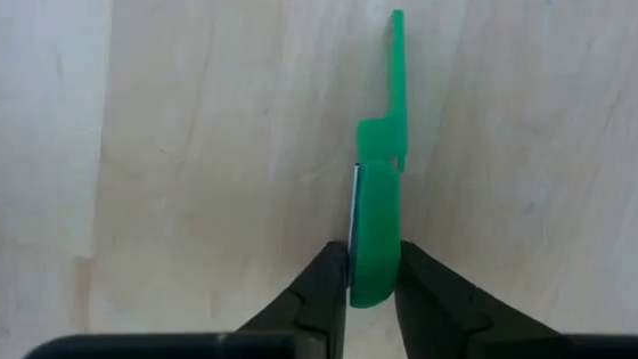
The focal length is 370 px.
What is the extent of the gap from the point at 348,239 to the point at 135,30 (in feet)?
0.25

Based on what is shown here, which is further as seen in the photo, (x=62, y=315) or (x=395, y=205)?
(x=62, y=315)

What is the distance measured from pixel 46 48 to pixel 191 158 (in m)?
0.04

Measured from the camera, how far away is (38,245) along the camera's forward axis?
105mm

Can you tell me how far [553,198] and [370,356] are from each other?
6.9 cm

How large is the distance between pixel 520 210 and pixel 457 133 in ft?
0.09

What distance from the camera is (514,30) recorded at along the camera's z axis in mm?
91

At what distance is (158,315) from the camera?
10.8 centimetres

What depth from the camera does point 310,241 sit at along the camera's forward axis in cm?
10.3

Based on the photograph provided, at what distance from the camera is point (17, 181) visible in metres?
0.10

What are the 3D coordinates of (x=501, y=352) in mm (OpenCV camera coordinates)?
(24, 23, 47)

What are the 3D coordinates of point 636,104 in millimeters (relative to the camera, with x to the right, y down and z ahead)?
(83, -20, 93)

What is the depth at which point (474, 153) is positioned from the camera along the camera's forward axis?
0.10 meters

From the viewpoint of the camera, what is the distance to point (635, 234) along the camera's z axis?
0.326 feet

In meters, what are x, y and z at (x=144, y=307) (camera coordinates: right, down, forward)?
(-0.051, 0.037, 0.108)

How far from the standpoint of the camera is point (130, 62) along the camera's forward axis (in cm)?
9.6

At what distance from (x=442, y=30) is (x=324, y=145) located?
41mm

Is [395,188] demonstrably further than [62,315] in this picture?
No

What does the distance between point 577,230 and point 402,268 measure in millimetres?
54

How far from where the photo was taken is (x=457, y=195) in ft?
0.33
